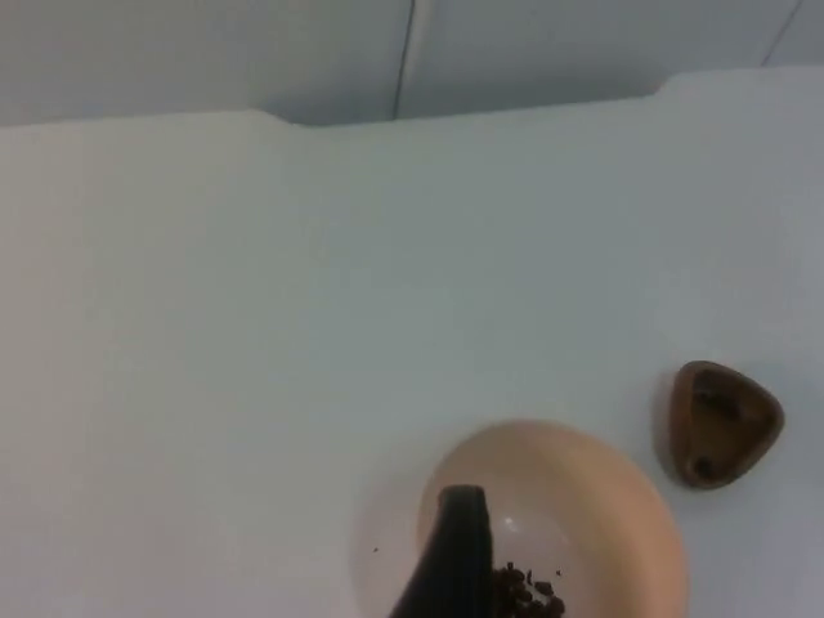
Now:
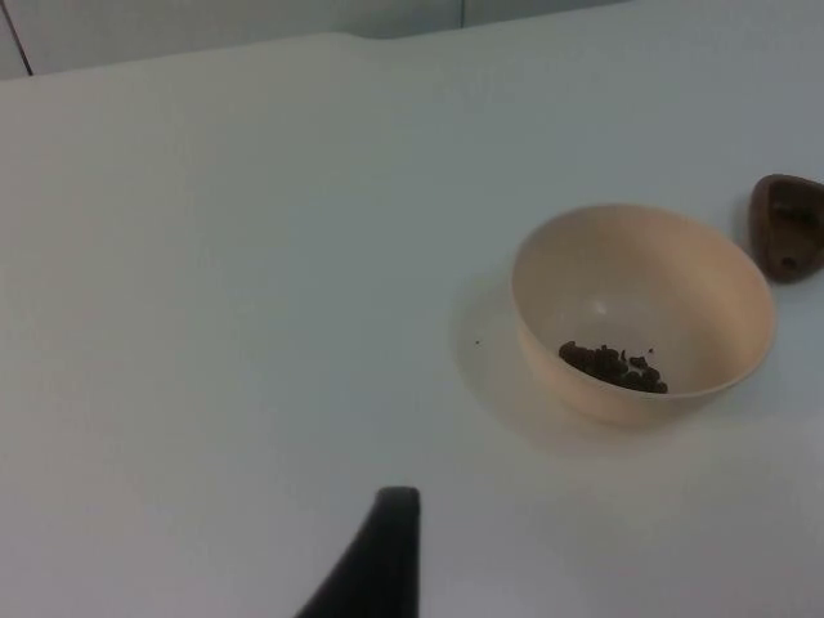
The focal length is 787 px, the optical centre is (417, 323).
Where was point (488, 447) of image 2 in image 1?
out of view
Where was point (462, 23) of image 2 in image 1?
[395, 113]
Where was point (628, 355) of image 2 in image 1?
[534, 579]
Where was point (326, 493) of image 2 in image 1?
out of view
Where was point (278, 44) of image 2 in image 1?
[187, 122]
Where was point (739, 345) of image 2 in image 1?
[649, 601]
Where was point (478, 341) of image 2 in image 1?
[375, 550]
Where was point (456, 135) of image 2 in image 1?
[376, 266]
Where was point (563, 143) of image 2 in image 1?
[489, 286]
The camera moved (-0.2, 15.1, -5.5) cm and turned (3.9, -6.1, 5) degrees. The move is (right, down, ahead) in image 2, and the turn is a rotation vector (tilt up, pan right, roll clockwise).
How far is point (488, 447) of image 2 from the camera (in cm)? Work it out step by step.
Same point in image 1: out of view, so can't triangulate
Depth ≈ 45.4 cm
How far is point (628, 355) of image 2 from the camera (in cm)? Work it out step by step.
Same point in image 1: (534, 579)
Lens distortion: small
With the camera's turn undone = (534, 579) rotated by (-3.9, 6.1, -5) degrees = (651, 631)
Shift in y = 631 − 355 = 276 px
Pixels from centre = 631 − 323 = 308 px
Depth = (focal length × move down − pixels from centre × move ahead) ÷ shift = (787 × 15.1 − 308 × (-5.5)) ÷ 276 = (11883.7 − (-1694)) ÷ 276 = 13577.7 ÷ 276 = 49.2 cm
